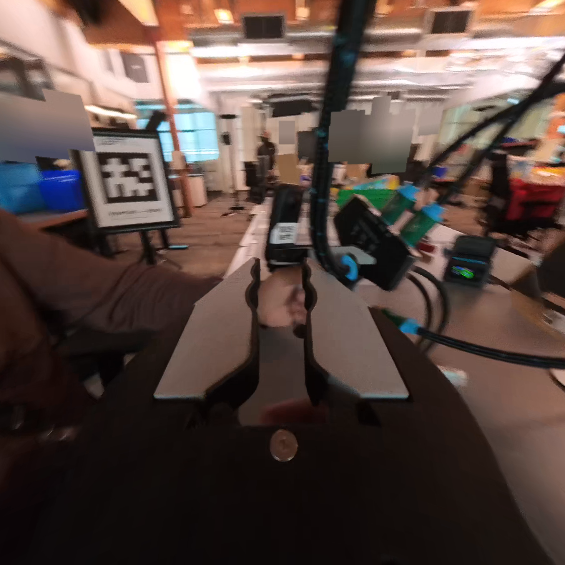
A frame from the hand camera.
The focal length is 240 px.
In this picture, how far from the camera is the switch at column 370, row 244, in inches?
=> About 8 in
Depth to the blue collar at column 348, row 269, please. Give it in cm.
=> About 22 cm
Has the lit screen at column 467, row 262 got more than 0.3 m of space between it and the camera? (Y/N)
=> Y
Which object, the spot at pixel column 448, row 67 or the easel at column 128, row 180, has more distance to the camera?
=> The spot at pixel column 448, row 67
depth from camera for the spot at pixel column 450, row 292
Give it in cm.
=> About 47 cm
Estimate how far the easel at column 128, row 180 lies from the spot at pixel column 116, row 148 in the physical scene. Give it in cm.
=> About 10 cm
